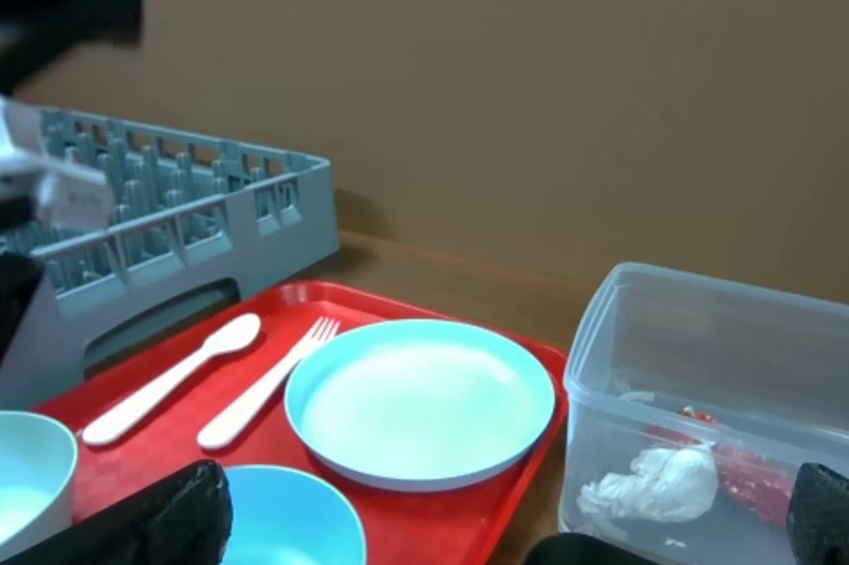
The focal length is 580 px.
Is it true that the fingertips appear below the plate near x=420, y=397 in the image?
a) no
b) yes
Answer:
b)
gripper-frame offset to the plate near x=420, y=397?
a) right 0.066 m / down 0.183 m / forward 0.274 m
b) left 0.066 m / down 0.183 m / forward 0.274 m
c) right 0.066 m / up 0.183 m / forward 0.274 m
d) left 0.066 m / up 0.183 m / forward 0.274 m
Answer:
b)
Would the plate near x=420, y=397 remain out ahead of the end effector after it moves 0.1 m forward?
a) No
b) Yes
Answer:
b)
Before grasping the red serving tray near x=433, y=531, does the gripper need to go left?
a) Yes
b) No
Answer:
a)
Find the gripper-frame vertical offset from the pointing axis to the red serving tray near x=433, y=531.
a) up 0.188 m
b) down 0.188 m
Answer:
b)
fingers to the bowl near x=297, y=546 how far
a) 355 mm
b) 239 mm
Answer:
b)
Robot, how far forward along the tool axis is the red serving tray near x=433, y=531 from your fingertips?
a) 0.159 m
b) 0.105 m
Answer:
a)
